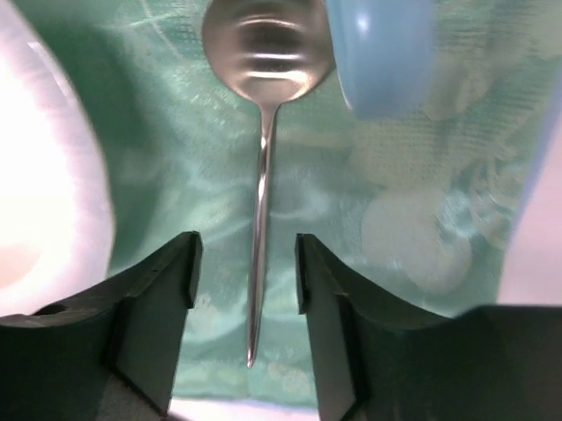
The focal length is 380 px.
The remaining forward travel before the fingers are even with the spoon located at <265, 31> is 5.2 centimeters.
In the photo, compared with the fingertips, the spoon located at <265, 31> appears higher.
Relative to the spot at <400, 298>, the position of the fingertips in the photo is higher.
